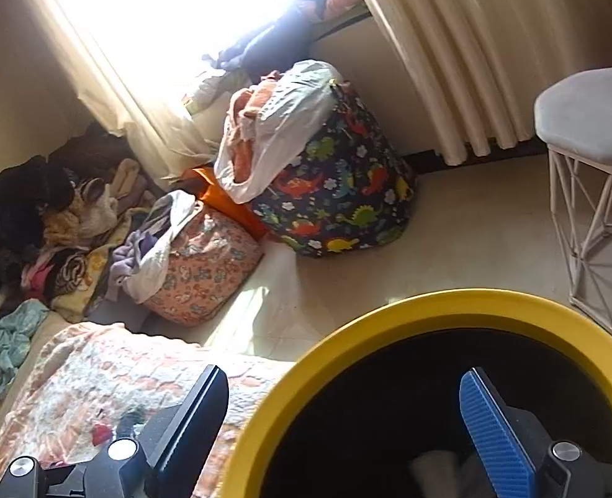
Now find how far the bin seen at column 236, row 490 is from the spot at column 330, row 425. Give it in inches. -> 3.5
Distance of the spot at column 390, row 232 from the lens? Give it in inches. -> 47.2
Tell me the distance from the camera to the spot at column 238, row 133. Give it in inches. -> 44.1
